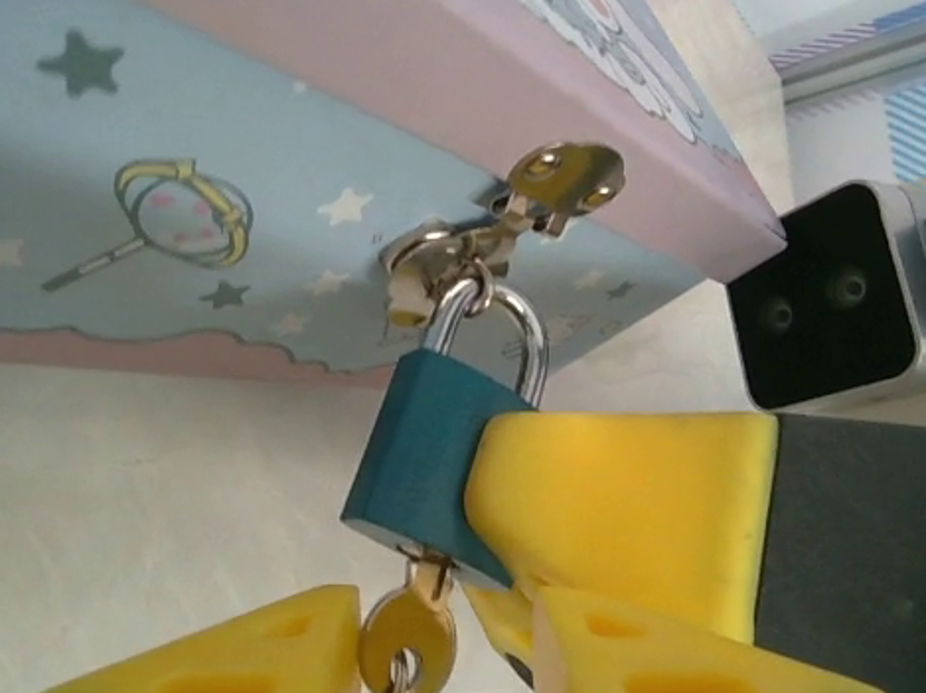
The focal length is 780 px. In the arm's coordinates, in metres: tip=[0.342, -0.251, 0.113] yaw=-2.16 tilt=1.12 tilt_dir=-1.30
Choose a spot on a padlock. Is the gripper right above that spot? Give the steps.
Padlock: pixel (403, 504)
Going straight down, the gripper lands at: (417, 626)
Gap right in the image: about -0.007 m
Gap up in the image: about 0.014 m
Image right, in the arm's axes = (cos(yaw), sin(yaw)) = (cos(-2.16), sin(-2.16)) = (-0.556, -0.831)
Image up, in the arm's axes = (-sin(yaw), cos(yaw)) = (0.831, -0.556)
Move = gap right * image right + gap up * image up = -0.007 * (-0.556, -0.831) + 0.014 * (0.831, -0.556) = (0.016, -0.002) m
Target = tip + move = (0.342, -0.251) + (0.016, -0.002) = (0.358, -0.253) m
Distance to move = sqrt(0.016^2 + (-0.002)^2) = 0.016 m
Lined up (within 0.02 m)? 0.016 < 0.02, so yes
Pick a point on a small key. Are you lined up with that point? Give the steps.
Small key: pixel (411, 618)
Going straight down, the gripper lands at: (417, 626)
Gap right in the image: about -0.003 m
Gap up in the image: about 0.001 m
Image right, in the arm's axes = (cos(yaw), sin(yaw)) = (cos(-2.16), sin(-2.16)) = (-0.556, -0.831)
Image up, in the arm's axes = (-sin(yaw), cos(yaw)) = (0.831, -0.556)
Move = gap right * image right + gap up * image up = -0.003 * (-0.556, -0.831) + 0.001 * (0.831, -0.556) = (0.002, 0.002) m
Target = tip + move = (0.342, -0.251) + (0.002, 0.002) = (0.344, -0.249) m
Distance to move = sqrt(0.002^2 + 0.002^2) = 0.003 m
Lined up (within 0.02 m)? 0.003 < 0.02, so yes
